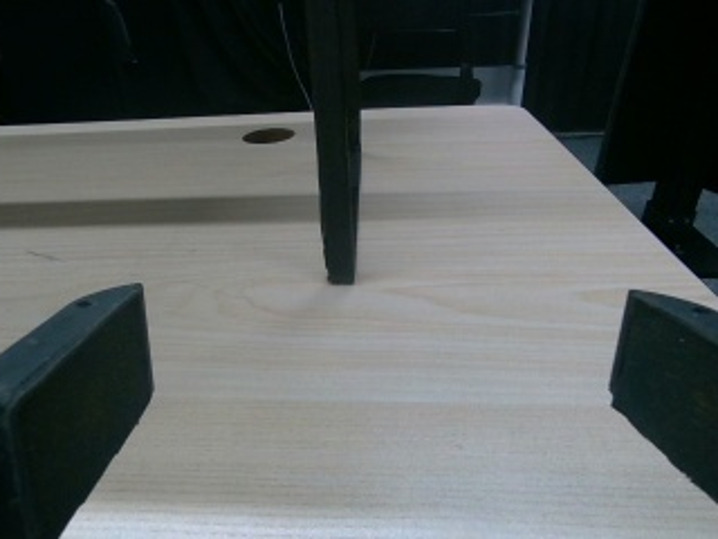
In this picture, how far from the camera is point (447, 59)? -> around 1563 mm
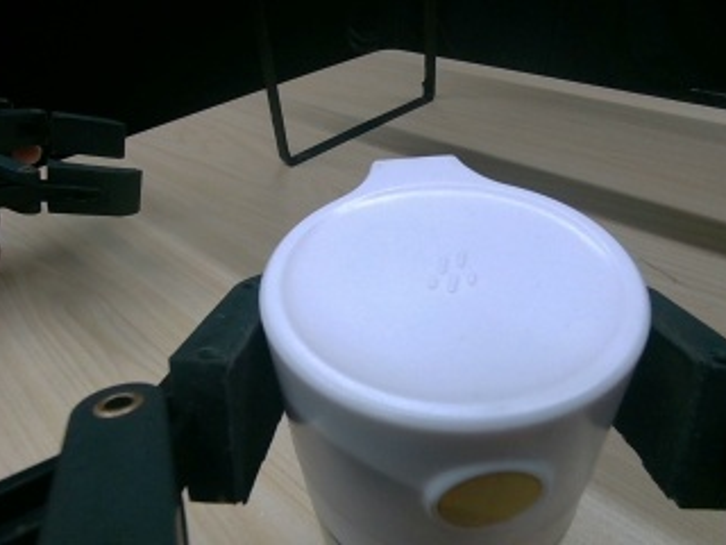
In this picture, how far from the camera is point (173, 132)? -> around 512 mm
